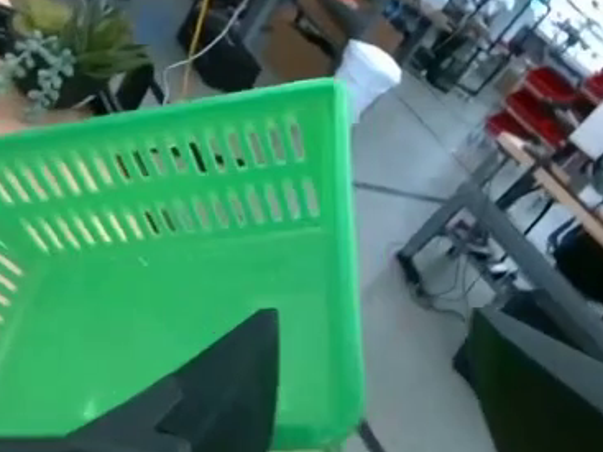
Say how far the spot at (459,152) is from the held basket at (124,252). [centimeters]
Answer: 469.4
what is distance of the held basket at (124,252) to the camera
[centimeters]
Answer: 21.4
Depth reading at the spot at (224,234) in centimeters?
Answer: 20.8
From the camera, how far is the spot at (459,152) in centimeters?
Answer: 462.5
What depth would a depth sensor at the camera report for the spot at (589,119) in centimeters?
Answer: 216.1
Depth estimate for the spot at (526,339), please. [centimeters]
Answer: 8.5
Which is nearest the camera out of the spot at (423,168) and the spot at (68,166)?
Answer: spot at (68,166)
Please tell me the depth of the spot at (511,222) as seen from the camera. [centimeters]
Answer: 229.3
